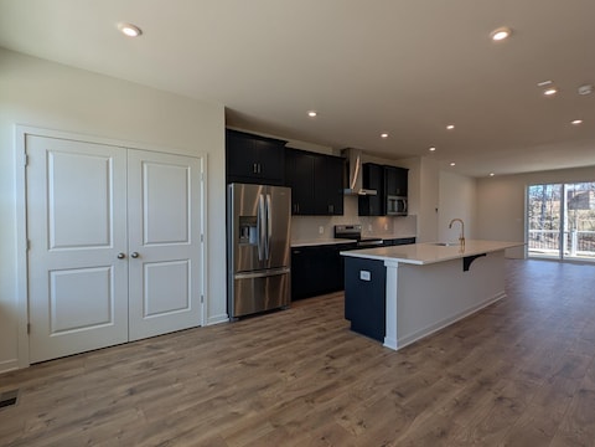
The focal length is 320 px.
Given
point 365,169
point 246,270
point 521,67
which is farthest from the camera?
point 365,169

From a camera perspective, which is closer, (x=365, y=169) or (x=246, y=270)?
(x=246, y=270)

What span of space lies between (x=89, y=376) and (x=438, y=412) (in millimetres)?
2672

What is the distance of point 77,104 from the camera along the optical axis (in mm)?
3020

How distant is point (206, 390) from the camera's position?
242 cm

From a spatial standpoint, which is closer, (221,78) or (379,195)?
(221,78)

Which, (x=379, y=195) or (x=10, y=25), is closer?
(x=10, y=25)

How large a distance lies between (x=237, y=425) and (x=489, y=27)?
3132 mm

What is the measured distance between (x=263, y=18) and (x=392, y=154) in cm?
503

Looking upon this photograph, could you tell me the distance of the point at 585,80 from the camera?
2.85 metres

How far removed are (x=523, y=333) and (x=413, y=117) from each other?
2886 millimetres

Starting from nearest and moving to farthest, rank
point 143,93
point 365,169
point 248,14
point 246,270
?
point 248,14 < point 143,93 < point 246,270 < point 365,169

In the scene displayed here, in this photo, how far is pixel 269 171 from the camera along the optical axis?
4.51 m

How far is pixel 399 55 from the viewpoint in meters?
2.58

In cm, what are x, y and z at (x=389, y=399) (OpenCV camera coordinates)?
(66, 125, 222)

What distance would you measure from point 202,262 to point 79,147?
1.63 m

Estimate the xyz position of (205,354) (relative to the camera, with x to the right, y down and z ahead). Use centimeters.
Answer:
(-85, 122, 304)

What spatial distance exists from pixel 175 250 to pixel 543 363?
12.3 ft

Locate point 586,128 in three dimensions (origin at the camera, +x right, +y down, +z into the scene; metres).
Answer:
(4.20, -1.38, 4.36)

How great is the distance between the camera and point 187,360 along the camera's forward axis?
9.56ft

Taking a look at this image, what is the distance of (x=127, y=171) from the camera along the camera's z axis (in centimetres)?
326

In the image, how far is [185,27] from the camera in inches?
91.4

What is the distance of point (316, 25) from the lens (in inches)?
87.4
